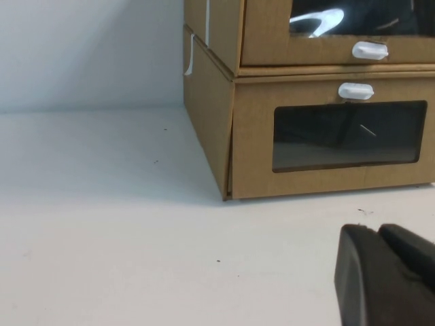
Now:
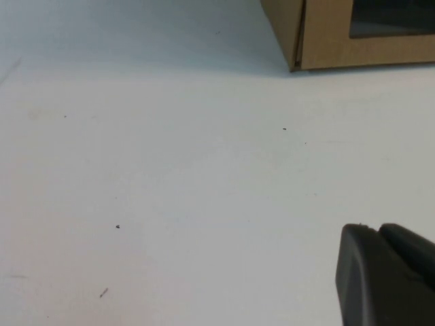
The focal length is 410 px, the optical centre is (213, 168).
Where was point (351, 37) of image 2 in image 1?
[274, 170]
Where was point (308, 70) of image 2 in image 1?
[239, 199]
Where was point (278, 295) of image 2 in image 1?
out of view
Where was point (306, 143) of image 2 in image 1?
[238, 276]
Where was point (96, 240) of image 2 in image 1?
out of view
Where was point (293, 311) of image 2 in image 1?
out of view
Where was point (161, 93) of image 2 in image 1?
[97, 225]
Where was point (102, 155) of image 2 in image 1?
[31, 299]
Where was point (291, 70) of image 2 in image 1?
[223, 200]
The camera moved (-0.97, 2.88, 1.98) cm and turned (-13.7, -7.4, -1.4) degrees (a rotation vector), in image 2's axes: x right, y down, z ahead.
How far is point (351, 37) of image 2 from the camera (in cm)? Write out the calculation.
Same point in image 1: (274, 170)
Lens distortion: small
Without the rotation = (274, 170) rotated by (13.7, 7.4, 1.4) degrees = (333, 71)
Parallax in y = 71 − 37 = 34 px
Pixels from centre = 71 − 168 = -97 px
Depth = (focal length × move down − pixels from centre × move ahead) ÷ parallax = (410 × 2.88 − (-97) × 1.98) ÷ 34 = (1180.8 − (-192.06)) ÷ 34 = 1372.86 ÷ 34 = 40.4 cm
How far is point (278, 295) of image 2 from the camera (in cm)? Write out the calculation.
Same point in image 1: out of view, so can't triangulate
Depth by eye ≈ 24.2 cm
